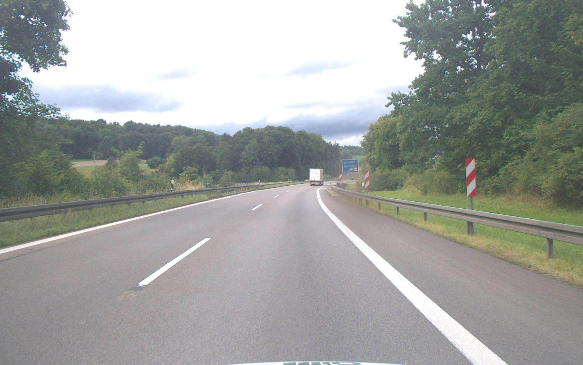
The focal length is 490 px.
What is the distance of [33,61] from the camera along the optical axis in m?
22.3

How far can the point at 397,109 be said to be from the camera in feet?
110

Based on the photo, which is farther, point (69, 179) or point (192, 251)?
point (69, 179)

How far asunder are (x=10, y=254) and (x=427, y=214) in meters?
12.8

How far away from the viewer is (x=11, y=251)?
1011cm

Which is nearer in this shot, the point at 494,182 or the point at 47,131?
the point at 47,131

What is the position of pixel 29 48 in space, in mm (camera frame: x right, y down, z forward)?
(-10950, -5118, 20156)

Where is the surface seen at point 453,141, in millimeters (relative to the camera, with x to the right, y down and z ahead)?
(8747, -2007, 27279)

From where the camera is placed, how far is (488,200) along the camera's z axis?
24284 mm

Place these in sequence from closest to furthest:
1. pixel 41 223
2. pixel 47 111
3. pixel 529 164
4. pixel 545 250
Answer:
pixel 545 250
pixel 41 223
pixel 47 111
pixel 529 164

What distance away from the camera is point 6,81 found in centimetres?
1892

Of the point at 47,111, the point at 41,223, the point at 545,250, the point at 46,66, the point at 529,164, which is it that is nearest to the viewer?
the point at 545,250

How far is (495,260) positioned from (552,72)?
15830mm

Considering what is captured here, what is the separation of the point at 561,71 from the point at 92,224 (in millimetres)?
22086

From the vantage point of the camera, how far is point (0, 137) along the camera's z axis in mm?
18625

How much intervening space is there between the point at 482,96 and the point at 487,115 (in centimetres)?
315

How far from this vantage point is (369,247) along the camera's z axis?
1141 cm

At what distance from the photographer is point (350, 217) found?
20576mm

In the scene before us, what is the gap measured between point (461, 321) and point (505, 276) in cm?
300

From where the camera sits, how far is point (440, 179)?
36.1 meters

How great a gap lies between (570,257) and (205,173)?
196 ft

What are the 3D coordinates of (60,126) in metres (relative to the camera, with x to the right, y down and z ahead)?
(-10.55, -2.27, 21.97)
